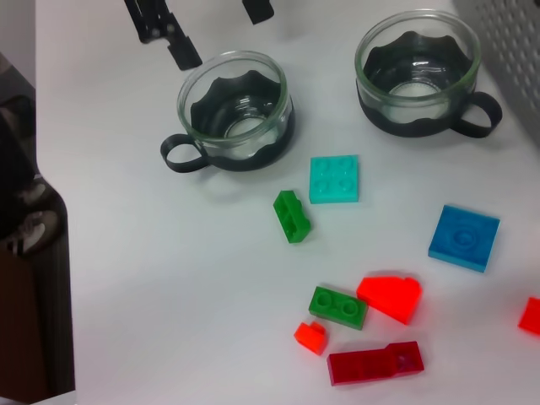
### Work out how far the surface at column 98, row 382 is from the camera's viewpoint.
The depth is 32.0 cm.

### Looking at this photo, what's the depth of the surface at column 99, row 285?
Its depth is about 35.3 cm.

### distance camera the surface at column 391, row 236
It's roughly 32.1 cm from the lens.

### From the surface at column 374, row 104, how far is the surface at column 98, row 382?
approx 24.6 cm

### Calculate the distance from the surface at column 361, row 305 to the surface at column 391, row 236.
Looks like 5.1 cm.

